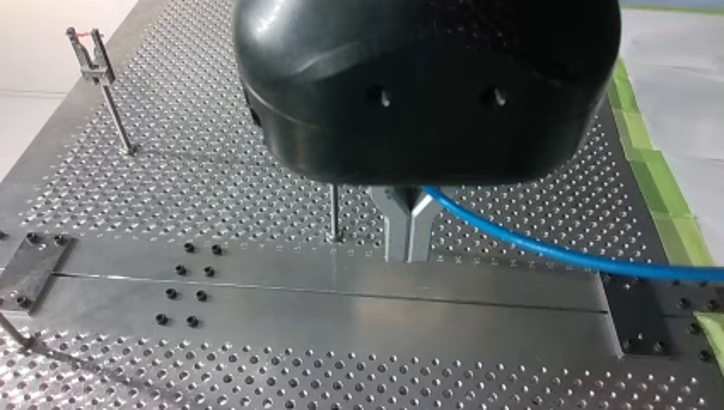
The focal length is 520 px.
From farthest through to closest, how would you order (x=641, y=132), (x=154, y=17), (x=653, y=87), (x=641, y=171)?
1. (x=154, y=17)
2. (x=653, y=87)
3. (x=641, y=132)
4. (x=641, y=171)

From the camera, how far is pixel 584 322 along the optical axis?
1.727 ft

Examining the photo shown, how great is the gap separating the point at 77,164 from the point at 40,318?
227 mm

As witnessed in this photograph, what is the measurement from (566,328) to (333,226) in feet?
0.868

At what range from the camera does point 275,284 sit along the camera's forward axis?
21.57 inches

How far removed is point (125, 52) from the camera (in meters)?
0.838

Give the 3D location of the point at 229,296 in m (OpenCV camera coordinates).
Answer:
(-0.142, 0.078, 0.535)

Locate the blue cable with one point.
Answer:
(531, 245)

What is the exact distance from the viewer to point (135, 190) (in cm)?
63.3

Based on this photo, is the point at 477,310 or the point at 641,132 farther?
the point at 641,132

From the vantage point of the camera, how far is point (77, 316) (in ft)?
1.689

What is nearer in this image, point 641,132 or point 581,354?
point 581,354

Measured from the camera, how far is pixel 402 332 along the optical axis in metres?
0.515

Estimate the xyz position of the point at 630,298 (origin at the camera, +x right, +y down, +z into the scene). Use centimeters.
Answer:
(27.4, 8.0, 54.2)

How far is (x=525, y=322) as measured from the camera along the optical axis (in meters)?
0.524

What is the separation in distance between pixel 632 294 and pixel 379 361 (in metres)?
0.277

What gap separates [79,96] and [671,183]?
823 millimetres

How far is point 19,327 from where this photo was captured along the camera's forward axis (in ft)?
1.656
